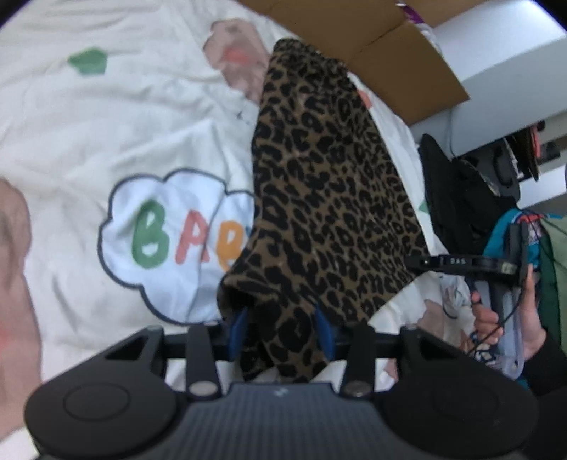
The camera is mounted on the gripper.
**Question:** Between point (196,198) and the cardboard box at (372,46), what's closest to the camera?
1: the cardboard box at (372,46)
2: point (196,198)
**Answer:** 2

**Question:** Which of the two, point (78,328) or point (83,165), is further from the camera?
1: point (78,328)
2: point (83,165)
**Answer:** 2

**Question:** How much greater is the camera distance to point (400,137) than to point (248,253)?
1: 55 cm
2: 28 cm
3: 108 cm
**Answer:** 2

